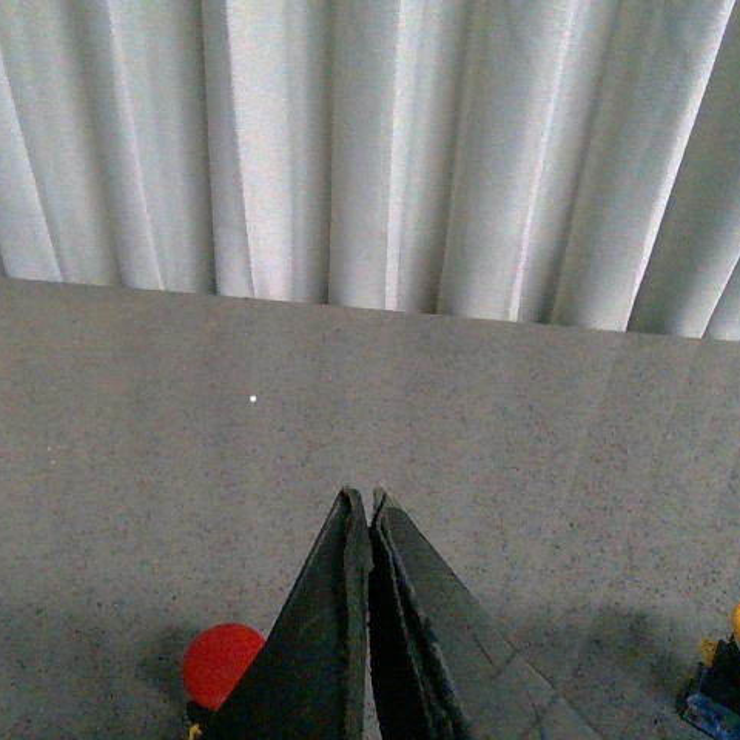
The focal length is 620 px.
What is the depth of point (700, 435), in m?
0.521
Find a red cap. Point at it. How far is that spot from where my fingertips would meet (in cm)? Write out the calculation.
Where the fingertips would meet: pixel (360, 508), depth: about 10.2 cm
Red cap: pixel (222, 651), depth: about 26.2 cm
Forward = object depth - fingertip depth = 26.2 - 10.2 = 16.0 cm
Right of the fingertips: about -4.5 cm
Down from the fingertips: about 9.5 cm
Distance = sqrt(forward^2 + right^2 + down^2) = sqrt(16.0^2 + (-4.5)^2 + 9.5^2) = 19.1 cm
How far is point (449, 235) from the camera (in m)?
0.685
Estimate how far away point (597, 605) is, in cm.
36.9
